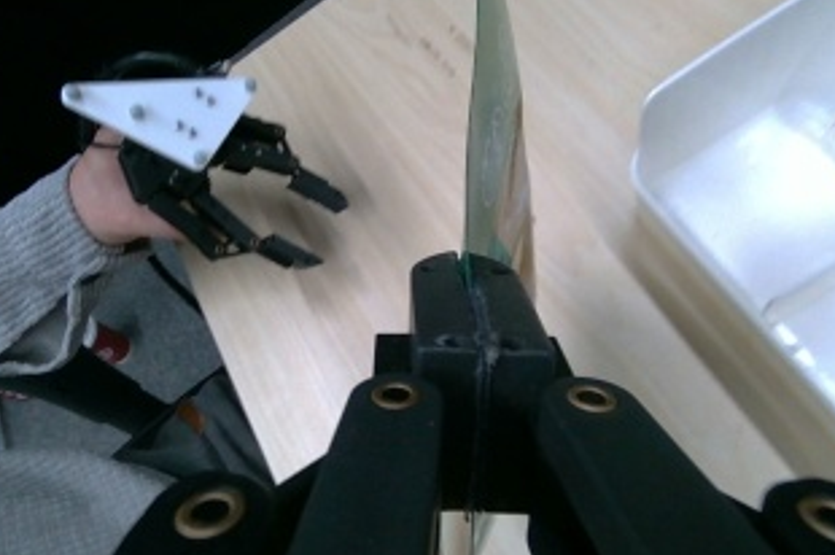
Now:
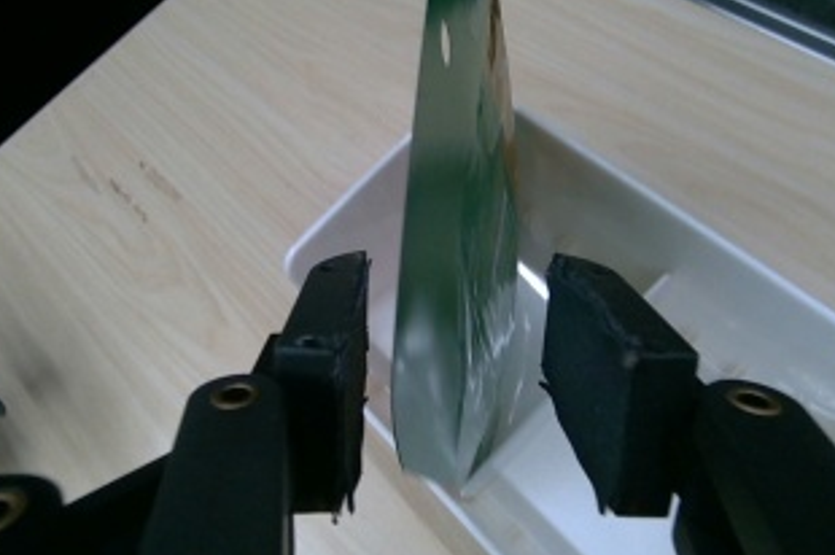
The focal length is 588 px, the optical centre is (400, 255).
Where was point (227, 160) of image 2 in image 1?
[533, 33]
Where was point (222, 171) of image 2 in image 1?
[527, 42]
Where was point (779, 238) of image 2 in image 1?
out of view
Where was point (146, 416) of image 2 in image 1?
[445, 229]
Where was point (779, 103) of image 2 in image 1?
out of view
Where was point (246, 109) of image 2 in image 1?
out of view
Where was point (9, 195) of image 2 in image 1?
[330, 41]
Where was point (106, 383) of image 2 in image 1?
[411, 201]
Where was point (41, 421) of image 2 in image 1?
[354, 221]
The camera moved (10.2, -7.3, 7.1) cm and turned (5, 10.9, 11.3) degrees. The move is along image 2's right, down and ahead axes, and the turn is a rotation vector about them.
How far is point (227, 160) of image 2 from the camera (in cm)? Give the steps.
In image 1: (533, 33)
Lens distortion: small
Without the rotation = (533, 33) rotated by (-5, -10.9, -11.3) degrees = (379, 83)
Disparity in x = 379 - 227 = 152 px
Pixels from centre = 379 - 400 = -21 px
Depth = (focal length × move right - pixels from centre × move ahead) / disparity = (588 × 10.2 - (-21) × 7.1) / 152 = (5997.6 - (-149.1)) / 152 = 6146.7 / 152 = 40.4 cm
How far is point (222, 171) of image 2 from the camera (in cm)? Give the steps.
In image 1: (527, 42)
Lens distortion: small
Without the rotation = (527, 42) rotated by (-5, -10.9, -11.3) degrees = (375, 92)
Disparity in x = 375 - 222 = 153 px
Pixels from centre = 375 - 400 = -25 px
Depth = (focal length × move right - pixels from centre × move ahead) / disparity = (588 × 10.2 - (-25) × 7.1) / 153 = (5997.6 - (-177.5)) / 153 = 6175.1 / 153 = 40.4 cm
